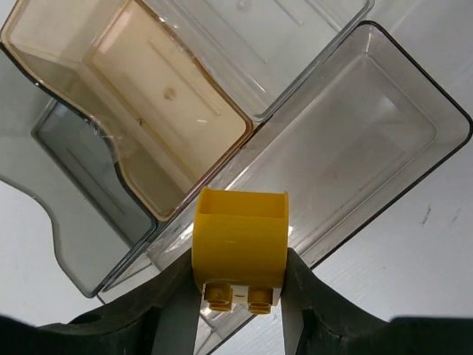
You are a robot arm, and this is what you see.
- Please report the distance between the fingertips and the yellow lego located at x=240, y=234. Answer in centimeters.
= 2.9
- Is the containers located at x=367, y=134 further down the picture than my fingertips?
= no
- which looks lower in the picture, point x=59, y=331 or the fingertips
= point x=59, y=331
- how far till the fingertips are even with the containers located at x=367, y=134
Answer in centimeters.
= 10.7
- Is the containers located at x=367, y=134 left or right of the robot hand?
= right
